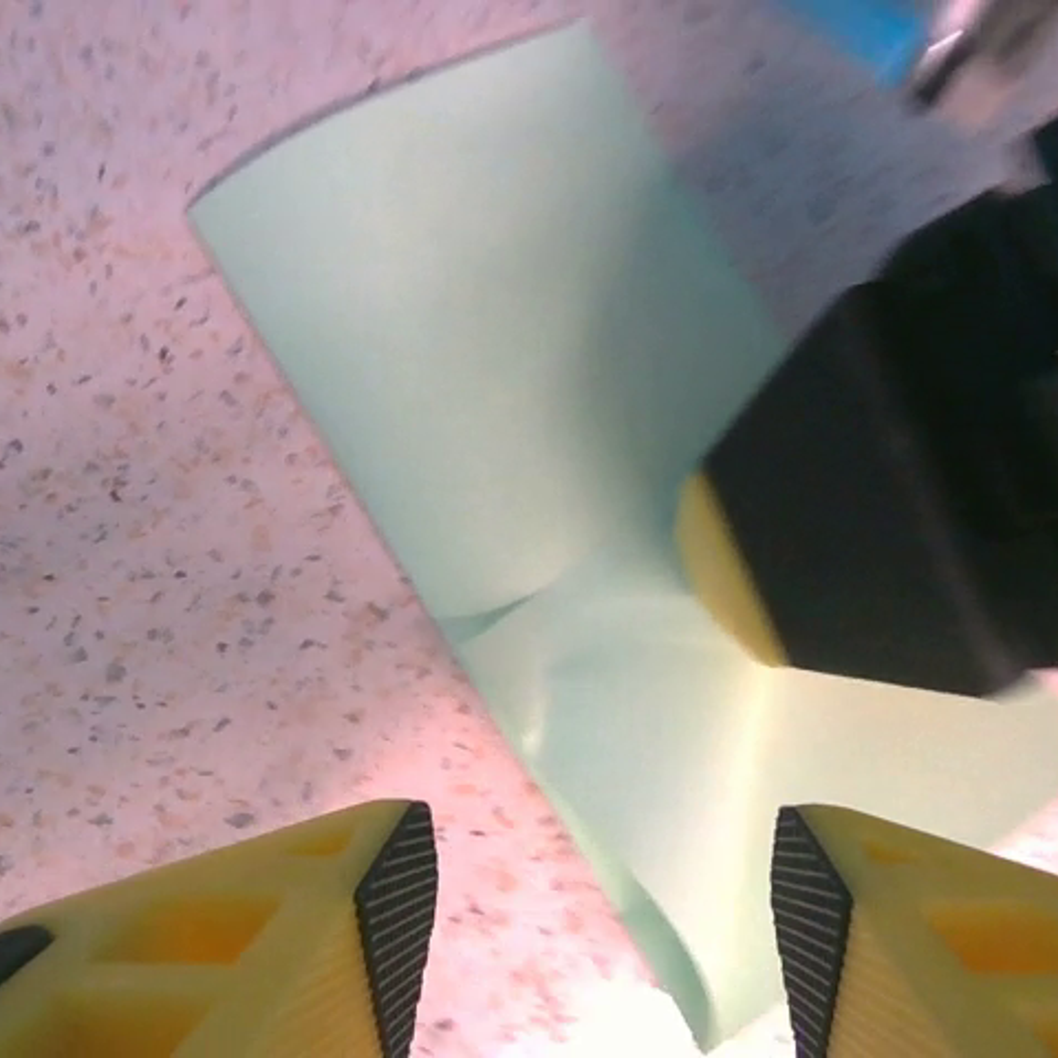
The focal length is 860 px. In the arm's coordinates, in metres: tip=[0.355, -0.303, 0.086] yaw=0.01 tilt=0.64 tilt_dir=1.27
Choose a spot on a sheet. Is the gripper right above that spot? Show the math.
Sheet: pixel (549, 441)
Going straight down, the gripper lands at: (519, 754)
Gap right in the image: about 0.006 m
Gap up in the image: about 0.062 m
Image right, in the arm's axes = (cos(yaw), sin(yaw)) = (cos(0.01), sin(0.01)) = (1.000, 0.010)
Image up, in the arm's axes = (-sin(yaw), cos(yaw)) = (-0.010, 1.000)
Move = gap right * image right + gap up * image up = 0.006 * (1.000, 0.010) + 0.062 * (-0.010, 1.000) = (0.005, 0.062) m
New position = tip + move = (0.355, -0.303) + (0.005, 0.062) = (0.360, -0.241) m
Length of the move = sqrt(0.005^2 + 0.062^2) = 0.062 m
Lined up (within 0.02 m)? 0.062 >= 0.02, so no
